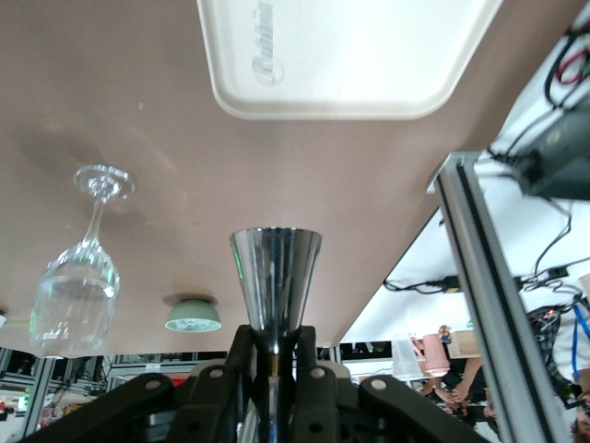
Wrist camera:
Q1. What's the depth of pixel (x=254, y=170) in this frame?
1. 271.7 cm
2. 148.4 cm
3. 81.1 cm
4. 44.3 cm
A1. 4. 44.3 cm

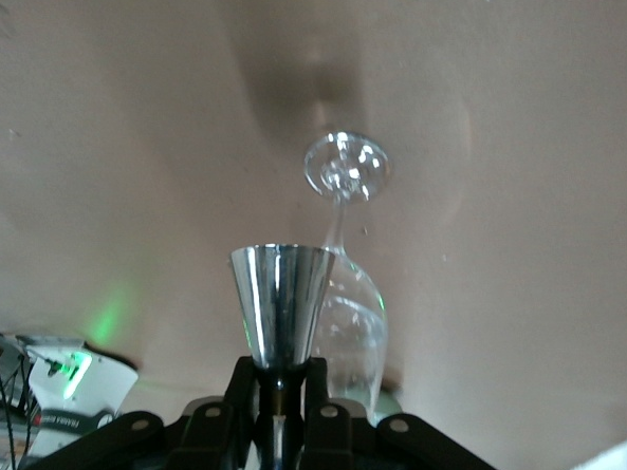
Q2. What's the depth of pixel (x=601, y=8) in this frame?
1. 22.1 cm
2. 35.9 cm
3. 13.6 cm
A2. 1. 22.1 cm

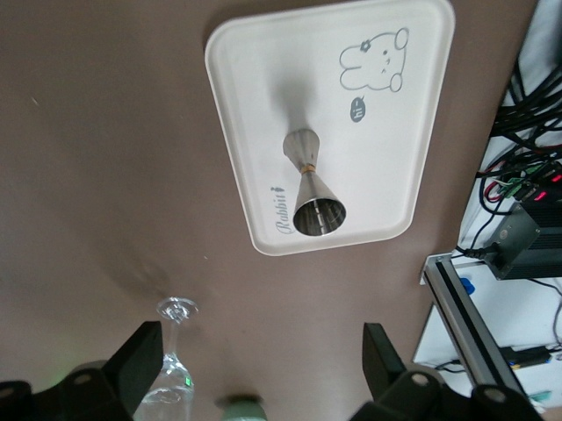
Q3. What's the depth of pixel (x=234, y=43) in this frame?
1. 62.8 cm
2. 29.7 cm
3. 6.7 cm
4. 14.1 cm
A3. 2. 29.7 cm

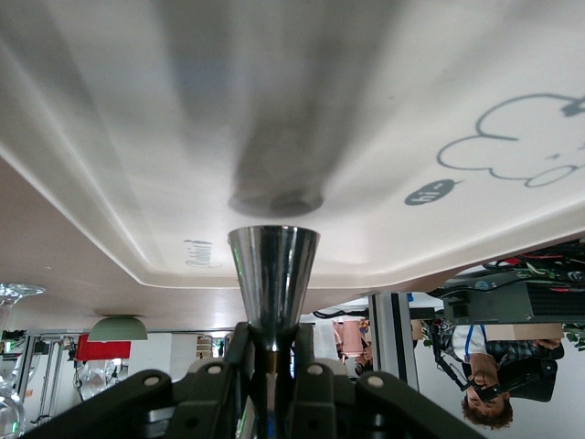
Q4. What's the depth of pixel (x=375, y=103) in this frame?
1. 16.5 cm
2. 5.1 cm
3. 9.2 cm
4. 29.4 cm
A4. 3. 9.2 cm

